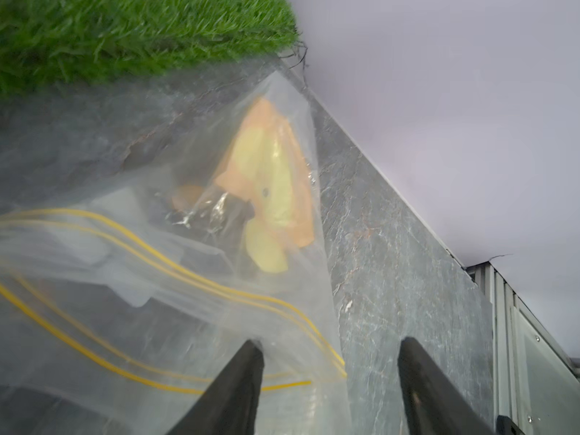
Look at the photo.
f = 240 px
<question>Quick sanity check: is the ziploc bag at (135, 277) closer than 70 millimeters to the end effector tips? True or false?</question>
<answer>false</answer>
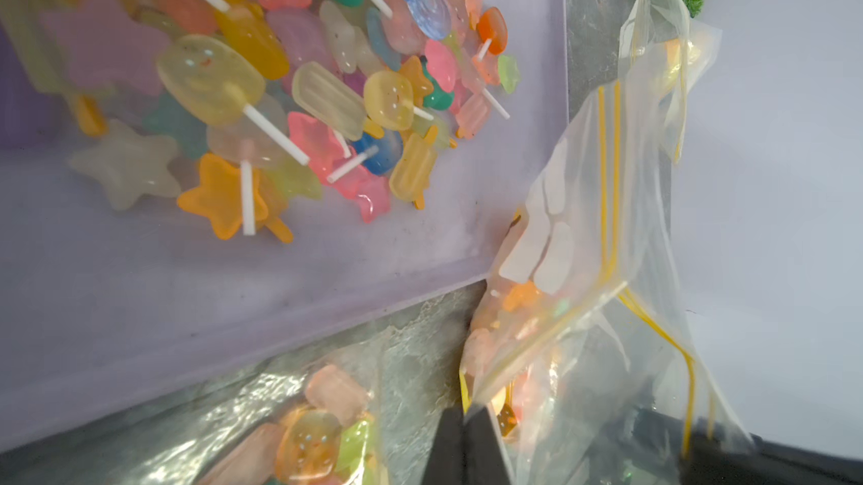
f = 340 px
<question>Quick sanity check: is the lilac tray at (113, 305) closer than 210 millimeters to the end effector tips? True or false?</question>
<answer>true</answer>
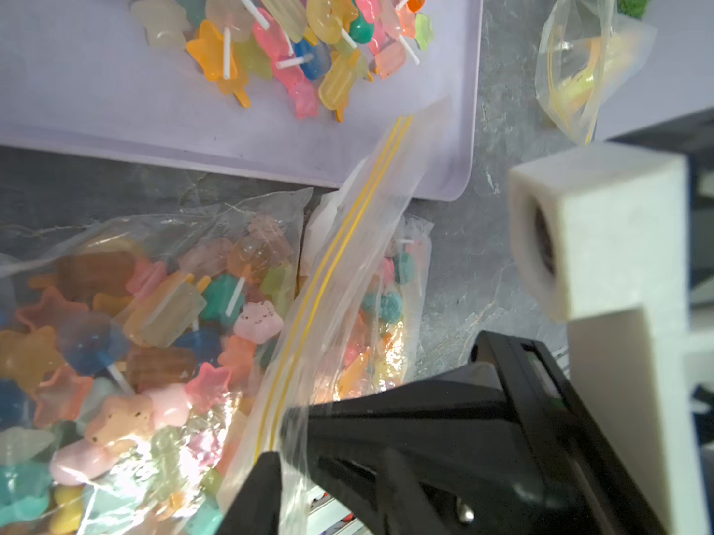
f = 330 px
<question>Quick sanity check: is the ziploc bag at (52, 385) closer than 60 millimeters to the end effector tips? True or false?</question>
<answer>false</answer>
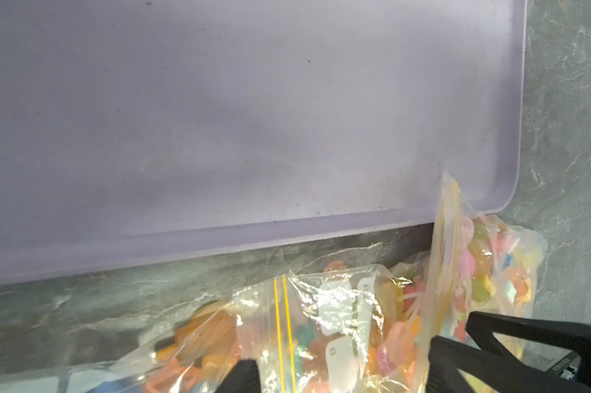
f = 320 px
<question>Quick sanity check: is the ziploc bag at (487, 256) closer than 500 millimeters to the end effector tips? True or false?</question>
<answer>true</answer>
